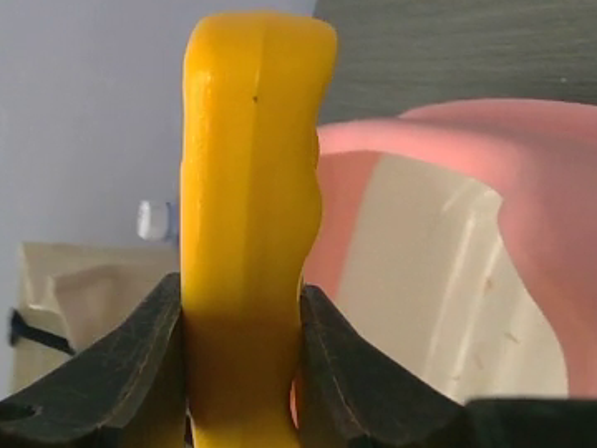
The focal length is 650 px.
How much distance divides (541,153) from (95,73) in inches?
23.04

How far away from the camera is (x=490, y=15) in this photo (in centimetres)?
44.8

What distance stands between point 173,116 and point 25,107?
0.161 metres

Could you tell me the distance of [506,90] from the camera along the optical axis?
426mm

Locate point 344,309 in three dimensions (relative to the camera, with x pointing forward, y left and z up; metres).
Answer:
(0.430, -0.029, -0.056)

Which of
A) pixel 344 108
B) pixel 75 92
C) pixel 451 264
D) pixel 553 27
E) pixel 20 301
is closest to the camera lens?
pixel 553 27

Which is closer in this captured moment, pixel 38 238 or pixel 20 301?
pixel 20 301

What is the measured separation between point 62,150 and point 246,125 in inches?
25.99

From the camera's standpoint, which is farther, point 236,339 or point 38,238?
point 38,238

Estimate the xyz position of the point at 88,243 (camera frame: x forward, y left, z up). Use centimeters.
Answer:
(73.5, 24.2, -2.2)

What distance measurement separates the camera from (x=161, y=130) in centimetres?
73.7

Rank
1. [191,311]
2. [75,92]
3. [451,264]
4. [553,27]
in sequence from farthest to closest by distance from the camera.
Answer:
[75,92]
[451,264]
[553,27]
[191,311]

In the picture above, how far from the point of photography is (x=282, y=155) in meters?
0.095

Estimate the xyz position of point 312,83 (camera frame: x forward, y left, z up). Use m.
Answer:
(0.093, -0.002, 0.020)

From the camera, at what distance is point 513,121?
250mm

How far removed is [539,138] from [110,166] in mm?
584

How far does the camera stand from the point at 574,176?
0.197 metres

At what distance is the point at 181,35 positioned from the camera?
2.366 feet

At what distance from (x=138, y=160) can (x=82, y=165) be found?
6.3 cm

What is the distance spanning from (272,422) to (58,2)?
2.142ft

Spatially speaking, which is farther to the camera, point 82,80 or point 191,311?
point 82,80

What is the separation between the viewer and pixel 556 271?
0.598 ft

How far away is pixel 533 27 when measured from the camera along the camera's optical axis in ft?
1.352
